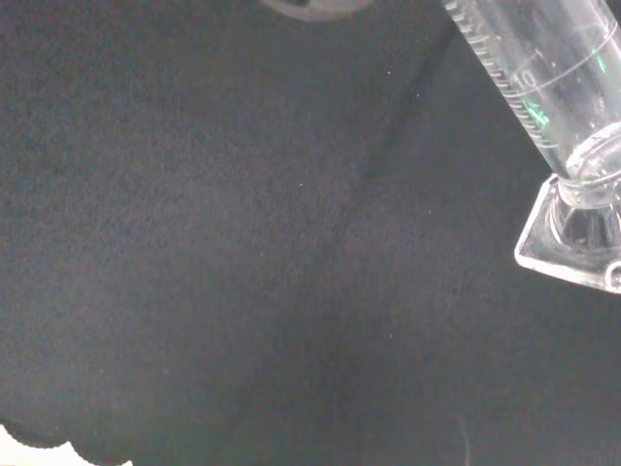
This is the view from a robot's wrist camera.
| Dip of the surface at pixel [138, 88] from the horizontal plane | 0° |
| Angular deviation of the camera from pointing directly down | 22° |
